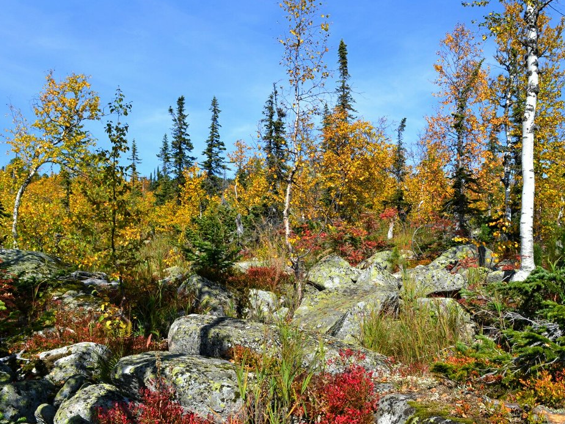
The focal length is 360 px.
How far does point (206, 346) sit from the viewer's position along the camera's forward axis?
4.84 meters

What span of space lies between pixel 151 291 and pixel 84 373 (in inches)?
98.2

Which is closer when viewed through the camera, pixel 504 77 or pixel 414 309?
pixel 414 309

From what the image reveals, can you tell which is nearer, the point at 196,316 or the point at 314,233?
the point at 196,316

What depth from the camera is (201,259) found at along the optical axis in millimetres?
7834

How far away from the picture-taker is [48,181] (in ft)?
94.7

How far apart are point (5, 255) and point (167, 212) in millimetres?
9346

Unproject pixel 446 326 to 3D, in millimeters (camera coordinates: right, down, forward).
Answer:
(2185, 1523, 4676)

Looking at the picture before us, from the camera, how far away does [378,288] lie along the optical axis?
714cm

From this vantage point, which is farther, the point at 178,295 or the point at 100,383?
the point at 178,295

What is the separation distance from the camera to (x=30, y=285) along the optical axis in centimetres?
636

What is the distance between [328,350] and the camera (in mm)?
4304

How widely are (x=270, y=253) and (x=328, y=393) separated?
6.17m

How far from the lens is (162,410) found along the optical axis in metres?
3.15

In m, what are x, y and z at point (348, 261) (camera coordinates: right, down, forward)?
(2.49, 1.83, 13.34)

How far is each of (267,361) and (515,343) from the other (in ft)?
8.04

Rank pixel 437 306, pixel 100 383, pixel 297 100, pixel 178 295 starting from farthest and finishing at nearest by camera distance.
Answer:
pixel 297 100 → pixel 178 295 → pixel 437 306 → pixel 100 383

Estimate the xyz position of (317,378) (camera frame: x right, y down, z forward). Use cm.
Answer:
(37, 171, 369)

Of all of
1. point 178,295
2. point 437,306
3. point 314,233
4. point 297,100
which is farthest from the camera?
point 314,233

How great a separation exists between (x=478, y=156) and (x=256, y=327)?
1036 centimetres

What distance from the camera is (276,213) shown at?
798 inches

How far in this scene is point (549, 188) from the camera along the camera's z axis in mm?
11864

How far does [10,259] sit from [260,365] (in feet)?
20.3
